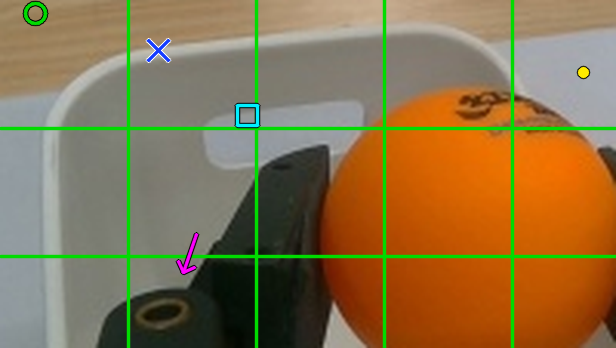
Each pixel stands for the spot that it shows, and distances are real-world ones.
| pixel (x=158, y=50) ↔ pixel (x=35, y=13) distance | 20.9 centimetres |
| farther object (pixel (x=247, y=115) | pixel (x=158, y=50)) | pixel (x=247, y=115) |
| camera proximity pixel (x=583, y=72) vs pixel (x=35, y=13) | pixel (x=583, y=72) |
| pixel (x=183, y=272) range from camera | 21.1 centimetres |
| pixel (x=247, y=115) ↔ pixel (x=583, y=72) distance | 14.7 centimetres |
